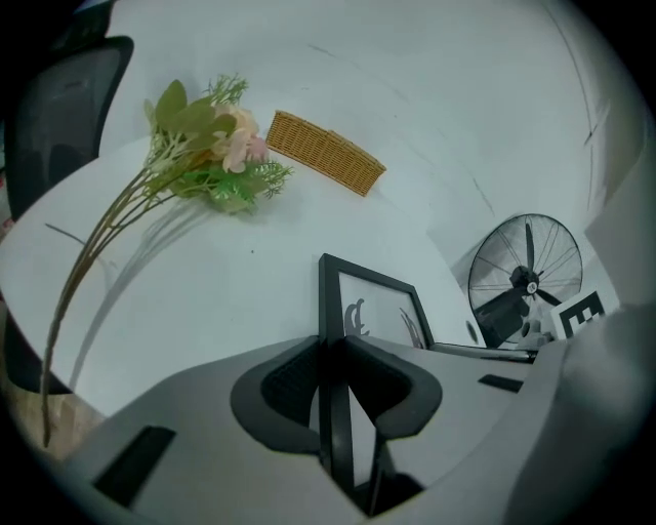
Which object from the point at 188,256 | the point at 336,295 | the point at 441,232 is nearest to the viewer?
the point at 188,256

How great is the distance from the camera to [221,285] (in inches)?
3.67

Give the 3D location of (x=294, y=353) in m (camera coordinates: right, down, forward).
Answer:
(-0.020, 0.053, 0.080)

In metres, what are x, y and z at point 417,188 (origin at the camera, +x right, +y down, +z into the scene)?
(0.327, -0.271, 0.495)

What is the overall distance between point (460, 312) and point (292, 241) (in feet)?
1.349

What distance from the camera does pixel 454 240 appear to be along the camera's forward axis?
2.149 feet

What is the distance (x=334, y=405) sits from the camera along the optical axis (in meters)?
0.084

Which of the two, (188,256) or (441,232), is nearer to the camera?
(188,256)

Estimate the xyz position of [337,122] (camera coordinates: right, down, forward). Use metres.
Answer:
(0.025, -0.407, 0.362)

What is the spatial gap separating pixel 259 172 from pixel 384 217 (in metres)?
0.325

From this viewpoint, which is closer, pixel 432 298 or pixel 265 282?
pixel 265 282

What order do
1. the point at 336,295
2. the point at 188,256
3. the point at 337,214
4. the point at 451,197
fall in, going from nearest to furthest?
the point at 188,256 < the point at 336,295 < the point at 337,214 < the point at 451,197

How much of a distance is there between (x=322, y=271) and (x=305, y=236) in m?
0.050

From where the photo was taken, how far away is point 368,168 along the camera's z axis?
34.8 cm

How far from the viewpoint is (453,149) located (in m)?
0.373

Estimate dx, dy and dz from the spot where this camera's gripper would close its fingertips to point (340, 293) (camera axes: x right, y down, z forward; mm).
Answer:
(2, -25, 25)

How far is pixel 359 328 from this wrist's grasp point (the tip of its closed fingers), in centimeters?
2.5

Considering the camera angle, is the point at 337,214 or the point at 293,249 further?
the point at 337,214

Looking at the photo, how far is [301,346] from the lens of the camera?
0.091 metres

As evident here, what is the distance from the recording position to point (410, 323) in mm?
150

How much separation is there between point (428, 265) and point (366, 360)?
0.354m

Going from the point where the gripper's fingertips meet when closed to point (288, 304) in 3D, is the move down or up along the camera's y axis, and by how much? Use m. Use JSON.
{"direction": "up", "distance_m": 0.021}

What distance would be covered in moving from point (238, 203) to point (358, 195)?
1.084 ft

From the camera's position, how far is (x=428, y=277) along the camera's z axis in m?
0.297

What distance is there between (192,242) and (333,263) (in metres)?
0.124

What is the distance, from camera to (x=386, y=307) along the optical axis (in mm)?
149

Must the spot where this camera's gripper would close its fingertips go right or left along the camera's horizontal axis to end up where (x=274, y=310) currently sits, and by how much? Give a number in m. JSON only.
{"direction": "left", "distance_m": 0.047}
